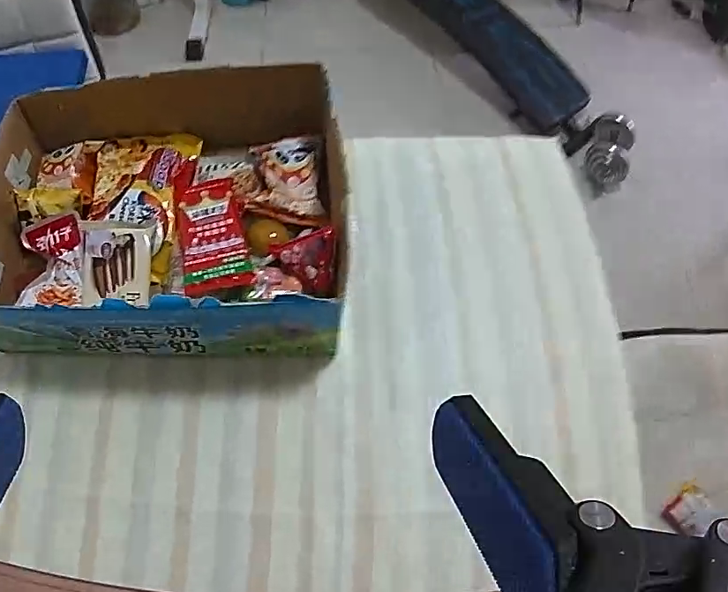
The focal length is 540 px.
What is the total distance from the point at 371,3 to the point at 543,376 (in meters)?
1.903

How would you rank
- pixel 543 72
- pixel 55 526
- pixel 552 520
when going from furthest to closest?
1. pixel 543 72
2. pixel 55 526
3. pixel 552 520

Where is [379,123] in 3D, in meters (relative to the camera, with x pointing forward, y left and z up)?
(1.687, -0.061, 0.548)

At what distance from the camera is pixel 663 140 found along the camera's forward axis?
1680mm

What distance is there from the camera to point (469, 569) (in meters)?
0.410

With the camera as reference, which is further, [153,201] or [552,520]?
[153,201]

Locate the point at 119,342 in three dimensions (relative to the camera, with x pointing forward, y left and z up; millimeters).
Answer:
(433, 207, -43)

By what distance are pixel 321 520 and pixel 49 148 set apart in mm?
500

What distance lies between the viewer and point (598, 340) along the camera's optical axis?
0.514 m

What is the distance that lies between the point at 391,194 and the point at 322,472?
0.966 ft

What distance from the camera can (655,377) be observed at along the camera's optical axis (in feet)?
2.625

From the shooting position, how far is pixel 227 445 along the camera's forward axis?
44.0 centimetres

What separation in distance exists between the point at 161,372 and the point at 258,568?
0.195 m

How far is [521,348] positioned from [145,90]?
0.454 m

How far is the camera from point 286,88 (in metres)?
0.518

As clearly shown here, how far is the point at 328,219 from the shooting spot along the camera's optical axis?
0.518 m

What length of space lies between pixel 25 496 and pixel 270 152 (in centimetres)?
41.2

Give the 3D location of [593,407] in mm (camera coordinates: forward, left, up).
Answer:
(482, -224, -107)

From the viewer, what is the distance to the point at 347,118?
1.684 meters

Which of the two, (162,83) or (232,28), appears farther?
(232,28)

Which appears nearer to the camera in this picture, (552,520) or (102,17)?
(552,520)

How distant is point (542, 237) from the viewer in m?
0.562

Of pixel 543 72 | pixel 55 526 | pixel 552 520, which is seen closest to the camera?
pixel 552 520
